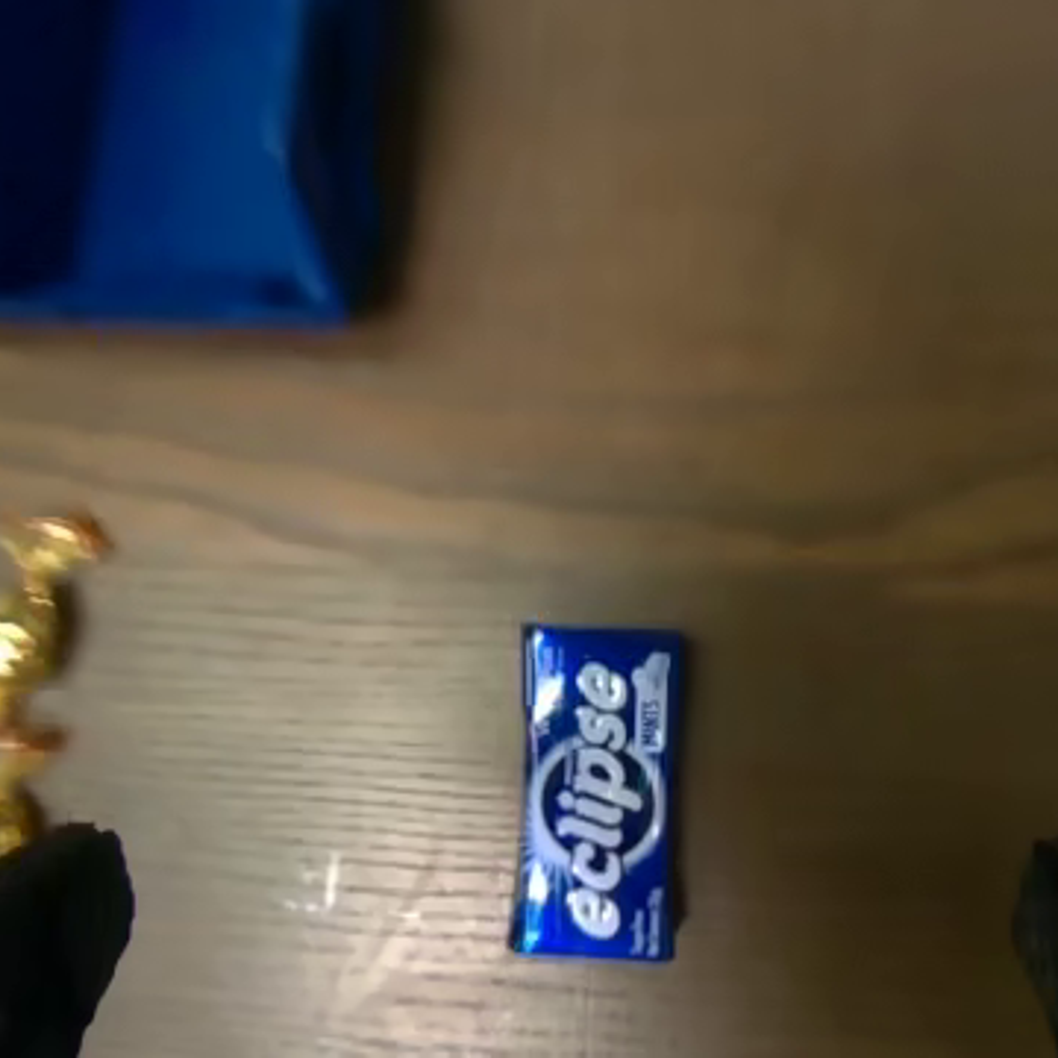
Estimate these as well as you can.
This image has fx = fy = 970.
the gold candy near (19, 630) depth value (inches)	10
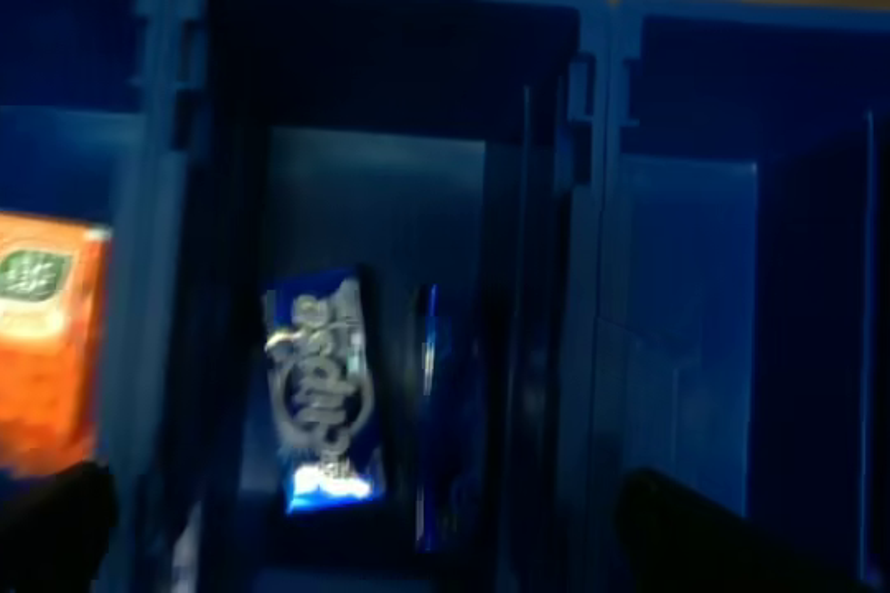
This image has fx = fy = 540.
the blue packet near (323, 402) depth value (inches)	7
